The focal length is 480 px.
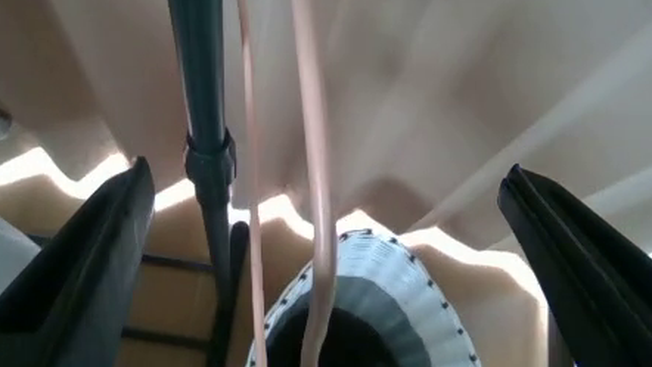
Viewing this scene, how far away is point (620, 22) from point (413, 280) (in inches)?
16.37

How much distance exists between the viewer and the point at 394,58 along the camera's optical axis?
0.59 m

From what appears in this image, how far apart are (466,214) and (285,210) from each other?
1.350 ft

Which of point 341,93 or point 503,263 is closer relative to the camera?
point 341,93

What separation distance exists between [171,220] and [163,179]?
0.358ft

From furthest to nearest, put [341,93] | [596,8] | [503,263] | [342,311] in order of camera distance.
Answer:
1. [503,263]
2. [342,311]
3. [341,93]
4. [596,8]

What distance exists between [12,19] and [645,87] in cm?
79.1

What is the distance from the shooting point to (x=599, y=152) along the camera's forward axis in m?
0.72

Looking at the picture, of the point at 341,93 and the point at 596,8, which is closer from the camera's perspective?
the point at 596,8

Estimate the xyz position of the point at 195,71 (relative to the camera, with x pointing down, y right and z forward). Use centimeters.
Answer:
(-4.3, -5.0, 18.4)

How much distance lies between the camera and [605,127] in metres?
0.66

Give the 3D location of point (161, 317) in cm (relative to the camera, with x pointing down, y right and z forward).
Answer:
(29.5, -36.0, 102.2)

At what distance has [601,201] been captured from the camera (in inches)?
33.64

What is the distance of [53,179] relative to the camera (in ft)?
3.62

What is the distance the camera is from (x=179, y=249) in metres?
1.08

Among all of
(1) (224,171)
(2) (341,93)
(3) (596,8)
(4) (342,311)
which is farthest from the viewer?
(4) (342,311)

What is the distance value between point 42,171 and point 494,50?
103.0 cm

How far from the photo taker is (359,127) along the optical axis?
2.484 feet

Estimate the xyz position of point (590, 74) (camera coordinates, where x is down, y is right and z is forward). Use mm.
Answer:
(-121, 295, 563)

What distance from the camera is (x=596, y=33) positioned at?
1.662 feet

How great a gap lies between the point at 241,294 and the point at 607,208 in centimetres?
73.7

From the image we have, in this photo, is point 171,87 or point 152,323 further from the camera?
point 152,323

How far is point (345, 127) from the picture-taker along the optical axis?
0.76 m
